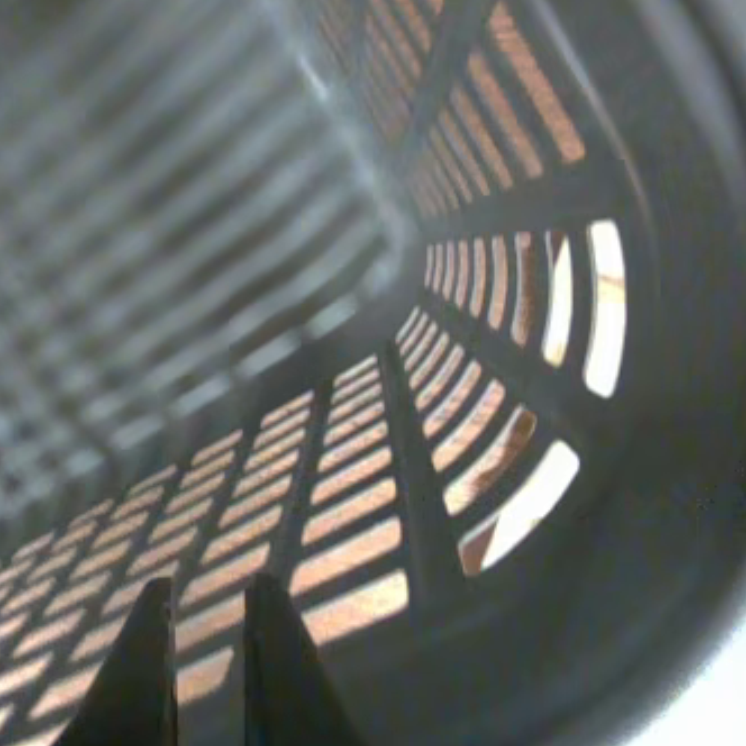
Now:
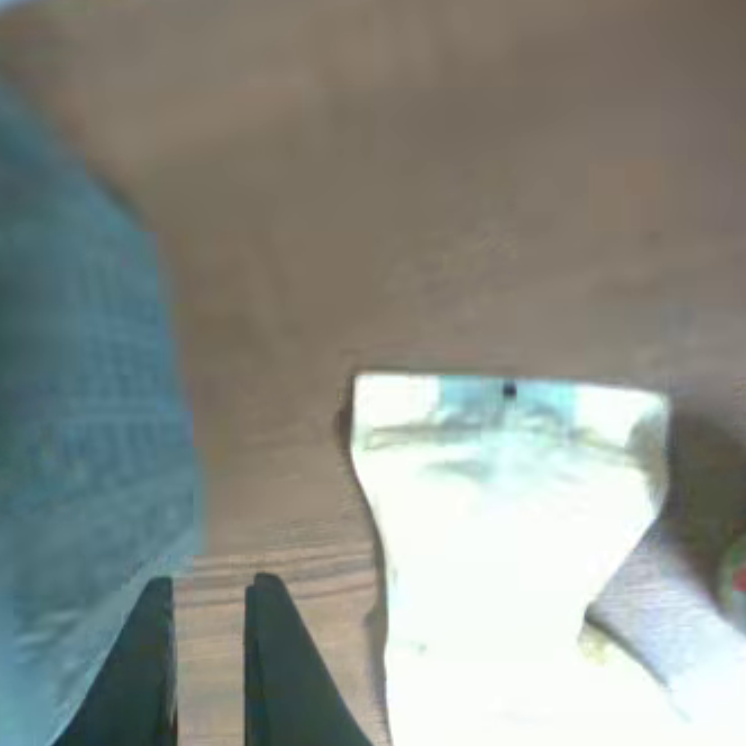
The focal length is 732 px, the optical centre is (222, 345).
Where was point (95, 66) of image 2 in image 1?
out of view
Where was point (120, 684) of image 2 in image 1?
on the gripper
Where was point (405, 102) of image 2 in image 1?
out of view
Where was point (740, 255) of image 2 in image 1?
out of view
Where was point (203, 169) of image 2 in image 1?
out of view
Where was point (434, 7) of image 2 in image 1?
out of view
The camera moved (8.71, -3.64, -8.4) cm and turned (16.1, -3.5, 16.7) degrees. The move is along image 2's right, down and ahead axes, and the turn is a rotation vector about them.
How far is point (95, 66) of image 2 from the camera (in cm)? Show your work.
In image 1: out of view, so can't triangulate
Estimated depth ≈ 46.6 cm
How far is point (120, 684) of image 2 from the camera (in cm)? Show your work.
In image 1: it moves with the camera, so can't triangulate
Estimated depth ≈ 6.7 cm
